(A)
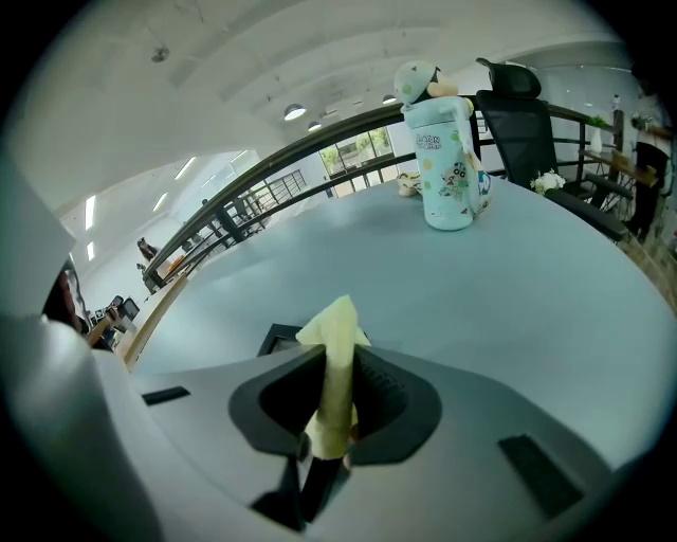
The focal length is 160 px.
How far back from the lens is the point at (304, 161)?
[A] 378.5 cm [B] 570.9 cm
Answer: B
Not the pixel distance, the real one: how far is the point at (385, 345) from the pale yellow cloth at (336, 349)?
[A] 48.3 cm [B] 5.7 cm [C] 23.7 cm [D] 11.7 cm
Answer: B
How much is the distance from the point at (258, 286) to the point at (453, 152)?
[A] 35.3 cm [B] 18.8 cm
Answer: A
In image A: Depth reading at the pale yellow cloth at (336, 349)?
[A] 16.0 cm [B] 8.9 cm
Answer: B
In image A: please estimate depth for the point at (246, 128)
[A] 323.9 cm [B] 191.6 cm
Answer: A
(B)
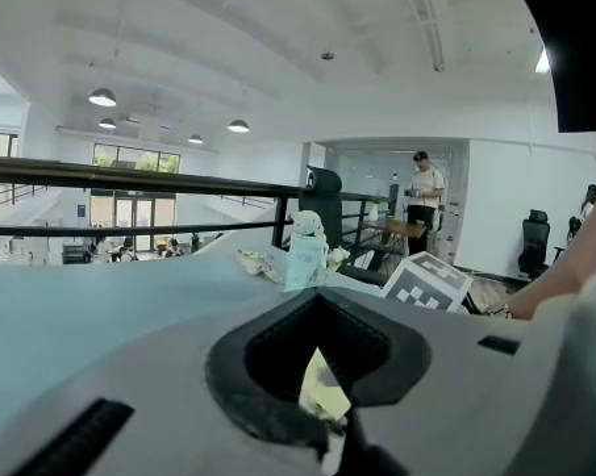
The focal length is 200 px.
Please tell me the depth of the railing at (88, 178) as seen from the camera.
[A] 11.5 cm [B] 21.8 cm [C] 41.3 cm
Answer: C
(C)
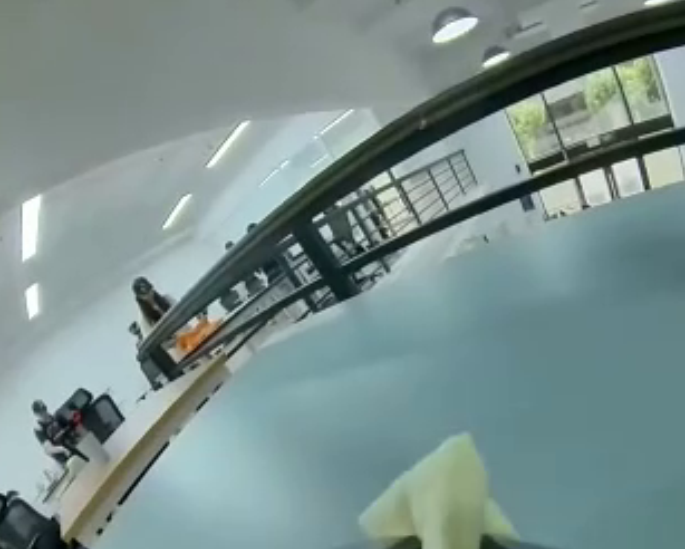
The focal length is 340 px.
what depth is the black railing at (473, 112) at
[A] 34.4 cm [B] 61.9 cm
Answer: B
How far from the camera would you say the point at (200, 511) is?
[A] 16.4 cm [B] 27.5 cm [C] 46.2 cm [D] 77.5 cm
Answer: B
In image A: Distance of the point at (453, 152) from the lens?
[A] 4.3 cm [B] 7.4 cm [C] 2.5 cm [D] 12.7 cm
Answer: D
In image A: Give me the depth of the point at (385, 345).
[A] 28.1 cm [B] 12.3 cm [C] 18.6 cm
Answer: B
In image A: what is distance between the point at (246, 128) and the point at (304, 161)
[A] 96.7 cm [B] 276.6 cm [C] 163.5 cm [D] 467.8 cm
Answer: B
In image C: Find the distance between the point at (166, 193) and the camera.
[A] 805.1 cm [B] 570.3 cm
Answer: B
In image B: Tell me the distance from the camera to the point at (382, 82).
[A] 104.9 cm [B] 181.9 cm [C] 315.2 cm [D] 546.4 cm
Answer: C
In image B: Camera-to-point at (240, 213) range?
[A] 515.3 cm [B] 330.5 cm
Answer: A
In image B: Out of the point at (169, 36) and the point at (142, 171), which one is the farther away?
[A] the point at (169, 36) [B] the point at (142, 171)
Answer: A
